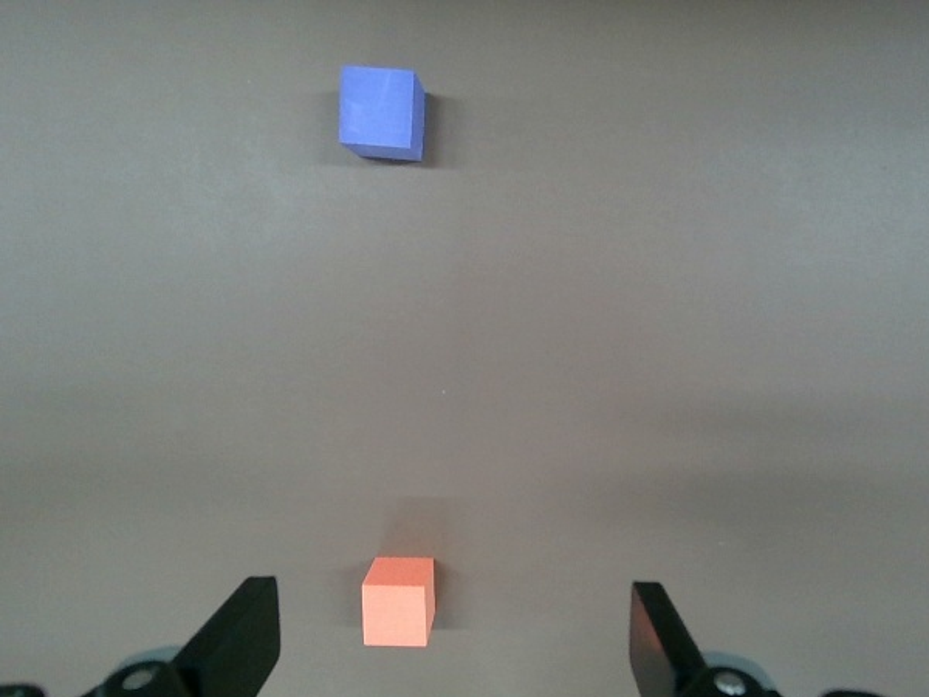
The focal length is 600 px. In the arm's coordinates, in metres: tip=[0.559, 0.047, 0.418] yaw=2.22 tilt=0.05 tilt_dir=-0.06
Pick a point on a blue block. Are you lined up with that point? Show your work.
Blue block: at (383, 101)
Going straight down, the gripper lands at: (497, 370)
Offset right in the picture: about -0.089 m
Offset up in the picture: about 0.230 m
Picture right, in the arm's axes = (cos(yaw), sin(yaw)) = (cos(2.22), sin(2.22)) = (-0.605, 0.797)
Picture up, in the arm's axes = (-sin(yaw), cos(yaw)) = (-0.797, -0.605)
Move = offset right * picture right + offset up * picture up = -0.089 * (-0.605, 0.797) + 0.230 * (-0.797, -0.605) = (-0.129, -0.210) m
New position = tip + move = (0.559, 0.047) + (-0.129, -0.210) = (0.430, -0.163) m
Distance to move = sqrt((-0.129)^2 + (-0.210)^2) = 0.246 m
Lined up (within 0.02 m)? 0.246 >= 0.02, so no
